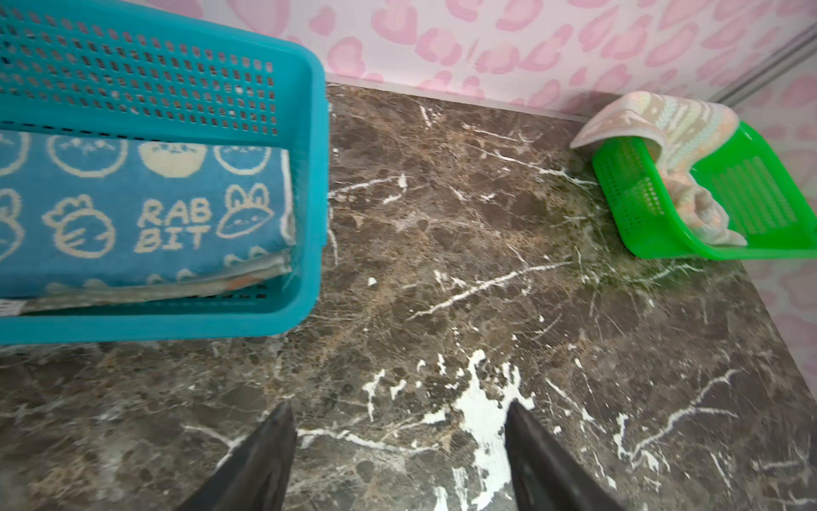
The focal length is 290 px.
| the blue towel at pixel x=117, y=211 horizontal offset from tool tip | 23 centimeters left |
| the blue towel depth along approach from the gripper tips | 17 centimeters |
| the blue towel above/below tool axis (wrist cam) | 1 centimeter up |
